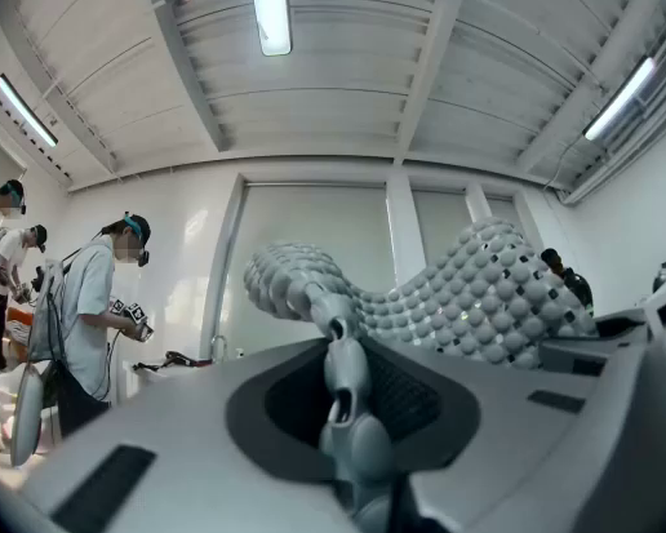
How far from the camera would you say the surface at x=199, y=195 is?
approximately 176.4 cm
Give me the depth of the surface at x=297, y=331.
approximately 154.4 cm
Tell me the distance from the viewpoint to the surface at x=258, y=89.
approximately 124.5 cm
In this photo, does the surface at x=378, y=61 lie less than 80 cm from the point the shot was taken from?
no
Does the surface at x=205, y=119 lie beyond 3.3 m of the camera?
no
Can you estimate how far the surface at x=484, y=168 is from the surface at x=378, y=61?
approximately 168.0 cm
